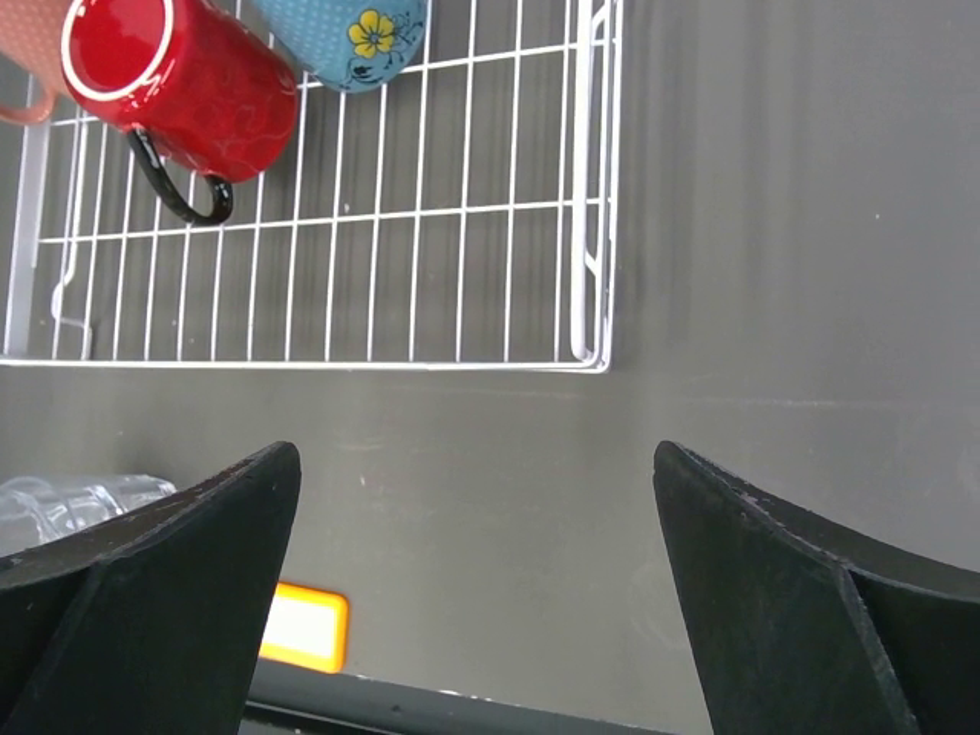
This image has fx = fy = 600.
Which horizontal direction in the camera image points from the red mug at (x=172, y=72) toward the blue mug at (x=356, y=45): right or left? -> right
In the unaltered camera image, is the pink mug at (x=32, y=23) to the left or right of the gripper? -> left
Would the red mug at (x=172, y=72) sit on the right once the photo is rotated through 180 degrees? -> yes
If the pink mug at (x=32, y=23) were nudged slightly to the right in the image, would the gap between it and the blue mug at (x=356, y=45) in the photo shrink? -> yes
